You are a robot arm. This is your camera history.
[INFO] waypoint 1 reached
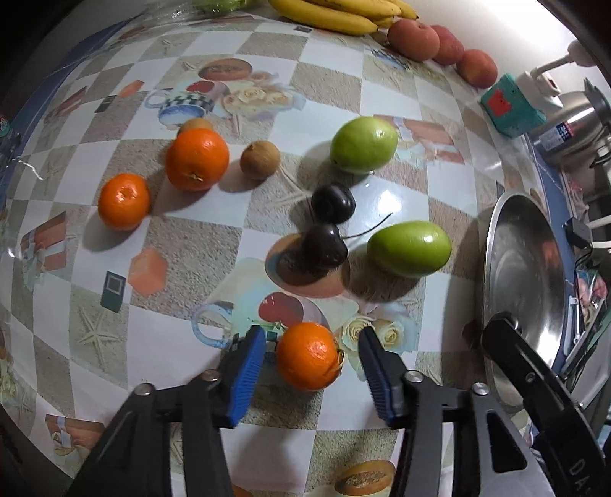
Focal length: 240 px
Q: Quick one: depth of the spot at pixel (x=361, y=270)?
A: I'd estimate 15.2 cm.
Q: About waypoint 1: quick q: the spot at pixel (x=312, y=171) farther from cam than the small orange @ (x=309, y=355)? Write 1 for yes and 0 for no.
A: 1
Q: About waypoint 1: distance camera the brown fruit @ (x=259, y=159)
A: Estimated at 12.6 cm.
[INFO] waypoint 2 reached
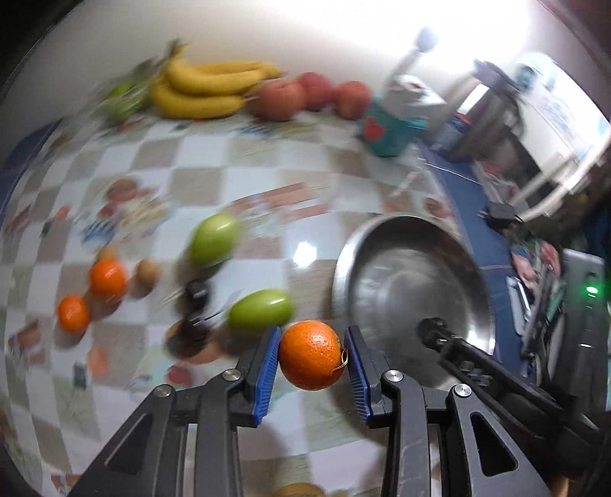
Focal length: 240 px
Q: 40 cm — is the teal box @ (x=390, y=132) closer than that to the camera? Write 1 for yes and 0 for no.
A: 1
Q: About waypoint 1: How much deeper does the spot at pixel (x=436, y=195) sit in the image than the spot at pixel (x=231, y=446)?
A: About 5.4 cm further away.
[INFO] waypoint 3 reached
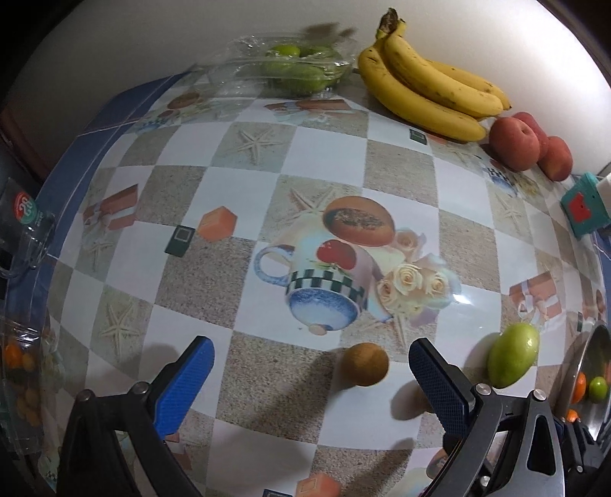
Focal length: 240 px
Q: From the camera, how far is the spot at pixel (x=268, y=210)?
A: About 16.8 cm.
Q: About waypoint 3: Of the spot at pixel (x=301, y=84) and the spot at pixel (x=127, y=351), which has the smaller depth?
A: That would be the spot at pixel (x=127, y=351).
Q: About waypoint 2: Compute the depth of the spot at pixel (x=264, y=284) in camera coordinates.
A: Estimated at 21.7 cm.
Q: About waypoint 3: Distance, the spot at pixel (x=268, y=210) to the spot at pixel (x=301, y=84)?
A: Estimated: 16.7 cm.
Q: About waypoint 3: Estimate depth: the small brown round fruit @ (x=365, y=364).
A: Its depth is about 11.5 cm.
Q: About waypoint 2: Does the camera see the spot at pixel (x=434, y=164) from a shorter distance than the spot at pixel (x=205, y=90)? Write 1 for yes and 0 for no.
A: 0
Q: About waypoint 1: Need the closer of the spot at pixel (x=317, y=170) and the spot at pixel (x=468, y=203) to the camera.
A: The spot at pixel (x=317, y=170).
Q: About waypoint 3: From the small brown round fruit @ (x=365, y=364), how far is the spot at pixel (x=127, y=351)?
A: Somewhere around 17.0 cm.
